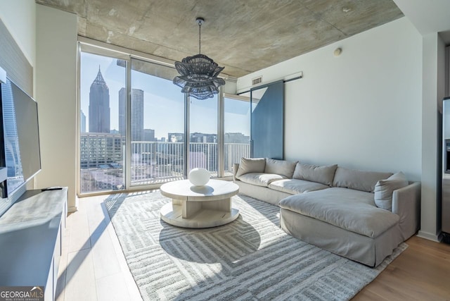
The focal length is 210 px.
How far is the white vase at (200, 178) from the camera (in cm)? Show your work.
Opposite edges: (188, 177), (210, 177)
Real size ≈ 31.4 cm
Size in pixels = 210 - 188 = 22 px
Depth = focal length × real size / size in pixels = 210 × 31.4 / 22 = 299.7 cm
